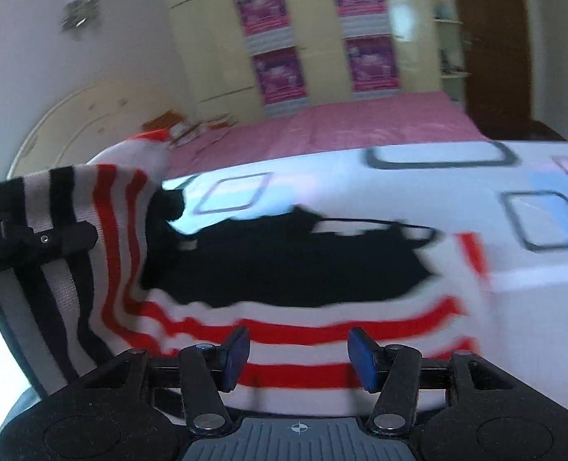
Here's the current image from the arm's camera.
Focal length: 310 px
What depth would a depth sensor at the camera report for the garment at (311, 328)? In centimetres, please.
20.0 cm.

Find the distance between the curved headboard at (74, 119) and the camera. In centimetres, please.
124.0 cm.

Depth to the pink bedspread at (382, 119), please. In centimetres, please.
131.8 cm.

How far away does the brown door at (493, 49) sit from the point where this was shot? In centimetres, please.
196.8 cm.

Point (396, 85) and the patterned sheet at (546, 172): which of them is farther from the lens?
Point (396, 85).

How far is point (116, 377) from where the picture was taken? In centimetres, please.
7.0 cm.

